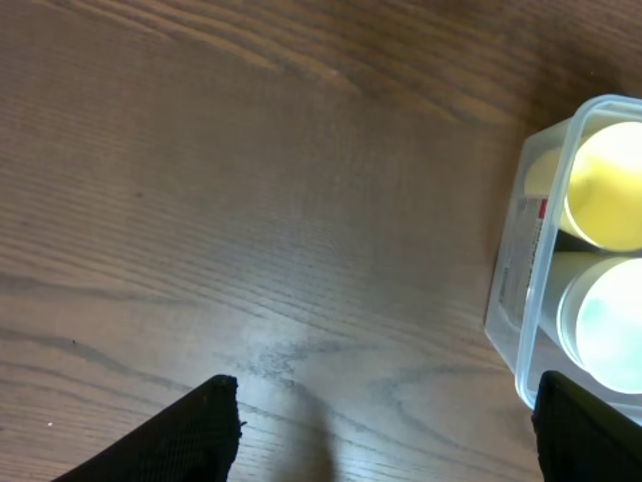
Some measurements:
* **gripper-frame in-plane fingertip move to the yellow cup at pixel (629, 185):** 17 cm right and 2 cm down
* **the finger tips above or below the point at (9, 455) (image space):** above
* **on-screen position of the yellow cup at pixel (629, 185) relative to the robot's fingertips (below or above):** above
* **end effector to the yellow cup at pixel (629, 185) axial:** 21 cm
